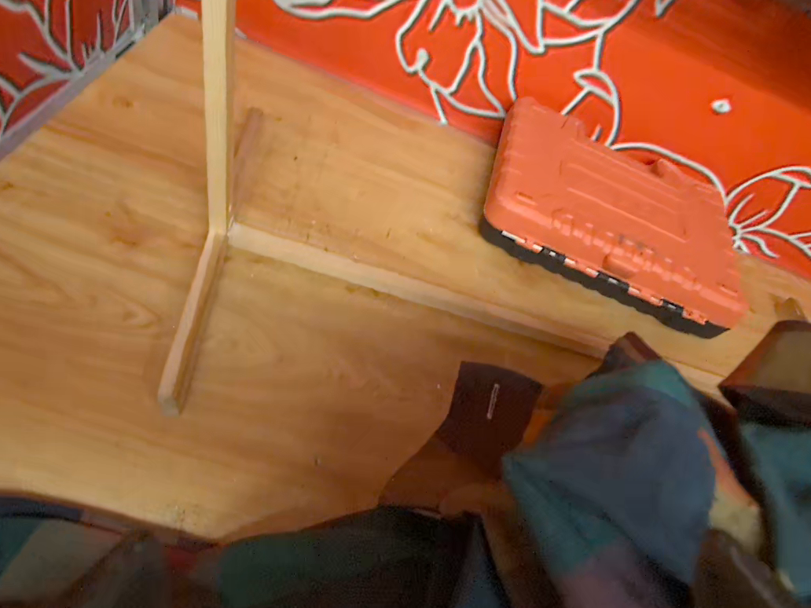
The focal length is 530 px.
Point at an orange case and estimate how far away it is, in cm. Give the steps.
Location: (620, 224)
Opposite edges: (495, 164), (738, 274)
Apparent size = sqrt((738 - 495)^2 + (274 - 164)^2) = 267 px
Physical size ≈ 26.4 cm
Distance from the camera = focal length * physical size / apparent size = 530 * 26.4 / 267 = 52.4 cm
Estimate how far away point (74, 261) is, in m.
0.368
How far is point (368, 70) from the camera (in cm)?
61.7
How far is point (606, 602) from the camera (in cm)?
15.2
